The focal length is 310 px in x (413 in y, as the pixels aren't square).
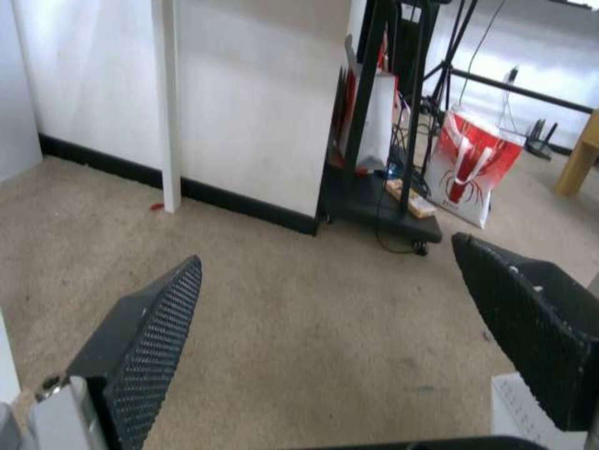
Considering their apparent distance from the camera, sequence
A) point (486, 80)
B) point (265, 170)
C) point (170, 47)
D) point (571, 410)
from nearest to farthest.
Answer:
1. point (571, 410)
2. point (170, 47)
3. point (265, 170)
4. point (486, 80)

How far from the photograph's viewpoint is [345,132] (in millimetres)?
1094

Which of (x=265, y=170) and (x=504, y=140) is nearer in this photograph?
(x=265, y=170)

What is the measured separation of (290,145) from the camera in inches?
34.26

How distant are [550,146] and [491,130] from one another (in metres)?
2.100

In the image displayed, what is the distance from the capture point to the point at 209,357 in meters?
0.595

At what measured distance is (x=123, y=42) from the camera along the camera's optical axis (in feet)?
2.702

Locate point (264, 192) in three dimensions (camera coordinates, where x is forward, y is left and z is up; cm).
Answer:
(93.7, 10.7, 8.7)

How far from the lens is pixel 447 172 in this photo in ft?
4.118

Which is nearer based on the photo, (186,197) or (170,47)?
(170,47)

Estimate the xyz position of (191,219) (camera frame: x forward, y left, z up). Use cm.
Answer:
(89.6, 32.0, 2.4)

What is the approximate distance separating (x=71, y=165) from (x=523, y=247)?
1.685 metres

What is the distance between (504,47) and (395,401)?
2.749 metres

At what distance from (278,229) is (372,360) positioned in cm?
41.8

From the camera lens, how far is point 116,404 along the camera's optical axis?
6.9cm

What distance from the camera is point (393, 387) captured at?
2.083 feet

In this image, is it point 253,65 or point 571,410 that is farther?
point 253,65

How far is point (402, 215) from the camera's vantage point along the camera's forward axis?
1020mm

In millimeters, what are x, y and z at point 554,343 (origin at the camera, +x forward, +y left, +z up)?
(75, -63, -21)

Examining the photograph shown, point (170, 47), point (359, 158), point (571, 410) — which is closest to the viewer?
point (571, 410)

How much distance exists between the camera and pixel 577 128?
2580 millimetres

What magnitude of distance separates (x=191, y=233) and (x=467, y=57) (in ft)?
8.672

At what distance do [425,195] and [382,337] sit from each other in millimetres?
601
